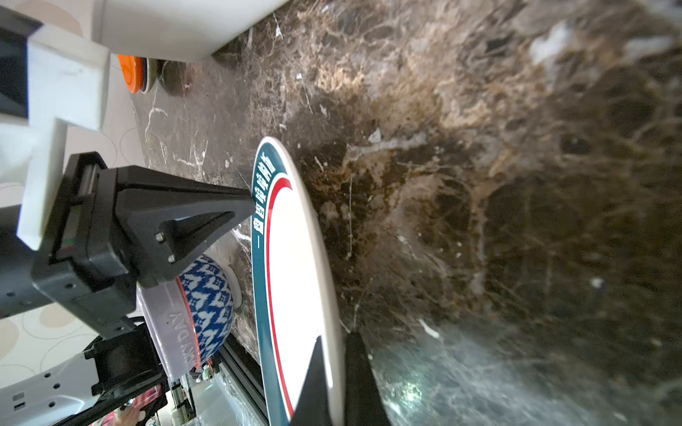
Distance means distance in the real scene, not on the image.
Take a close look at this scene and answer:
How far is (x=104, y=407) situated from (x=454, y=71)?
23.51 inches

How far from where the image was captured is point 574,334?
74 mm

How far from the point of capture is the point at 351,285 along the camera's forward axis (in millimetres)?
140

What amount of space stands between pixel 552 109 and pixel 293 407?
7.53 inches

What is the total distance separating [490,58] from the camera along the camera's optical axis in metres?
0.075

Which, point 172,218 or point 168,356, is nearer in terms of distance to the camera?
point 172,218

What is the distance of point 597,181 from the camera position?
6.4 centimetres

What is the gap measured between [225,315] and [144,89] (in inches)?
12.24

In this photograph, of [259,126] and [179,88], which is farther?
[179,88]

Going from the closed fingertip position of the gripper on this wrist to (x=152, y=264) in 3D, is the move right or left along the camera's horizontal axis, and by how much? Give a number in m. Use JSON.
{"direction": "left", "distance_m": 0.120}

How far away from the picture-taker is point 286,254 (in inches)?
6.60

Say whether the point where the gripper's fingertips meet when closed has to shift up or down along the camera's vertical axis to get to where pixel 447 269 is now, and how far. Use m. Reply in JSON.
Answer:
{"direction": "up", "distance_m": 0.028}

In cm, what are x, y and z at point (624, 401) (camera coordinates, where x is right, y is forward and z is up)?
(8.1, 6.9, -5.2)

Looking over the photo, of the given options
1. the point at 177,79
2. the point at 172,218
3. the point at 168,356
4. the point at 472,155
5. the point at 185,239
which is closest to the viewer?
the point at 472,155

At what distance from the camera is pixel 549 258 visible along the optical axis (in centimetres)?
7.4

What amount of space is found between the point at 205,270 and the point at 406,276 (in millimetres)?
208

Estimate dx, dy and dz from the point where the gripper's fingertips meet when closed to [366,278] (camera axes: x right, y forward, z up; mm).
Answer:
(15, 37, 16)

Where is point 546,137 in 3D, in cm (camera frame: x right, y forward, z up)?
(6.0, 7.0, 2.0)

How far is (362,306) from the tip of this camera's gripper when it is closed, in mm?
45

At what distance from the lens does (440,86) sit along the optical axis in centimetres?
8.7

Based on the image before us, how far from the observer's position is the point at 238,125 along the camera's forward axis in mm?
200

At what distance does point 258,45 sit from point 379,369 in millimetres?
205

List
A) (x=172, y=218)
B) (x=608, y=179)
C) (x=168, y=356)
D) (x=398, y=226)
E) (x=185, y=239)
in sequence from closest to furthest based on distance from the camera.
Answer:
(x=608, y=179) → (x=398, y=226) → (x=172, y=218) → (x=185, y=239) → (x=168, y=356)

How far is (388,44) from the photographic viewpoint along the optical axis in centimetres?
9.8

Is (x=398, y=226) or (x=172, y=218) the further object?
(x=172, y=218)

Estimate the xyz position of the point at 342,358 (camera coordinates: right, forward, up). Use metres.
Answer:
(0.000, 0.069, -0.040)
